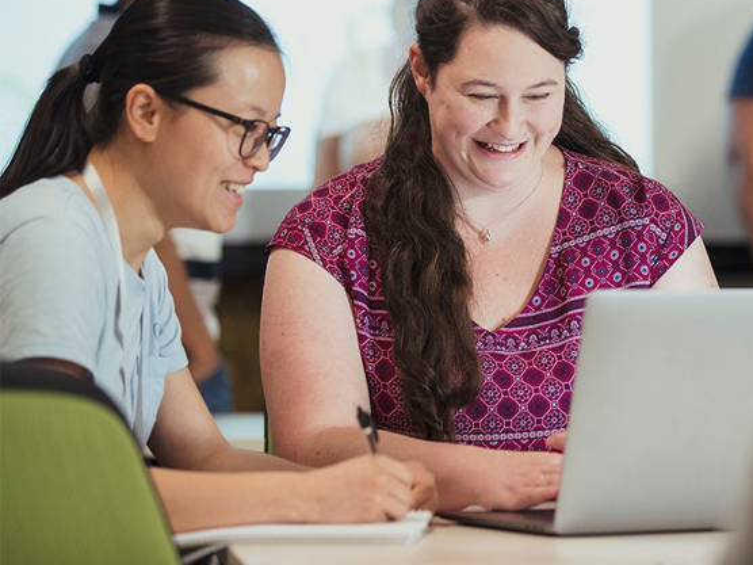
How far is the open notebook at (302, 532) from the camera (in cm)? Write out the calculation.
Opposite edges: (179, 546), (430, 524)
Actual span ≈ 20.0 cm
Span in pixels = √((430 - 179)² + (546 - 524)²) = 252 px
Focal length ≈ 2360 px
Depth = focal length × actual span / span in pixels = 2360 × 20.0 / 252 = 187.3 cm
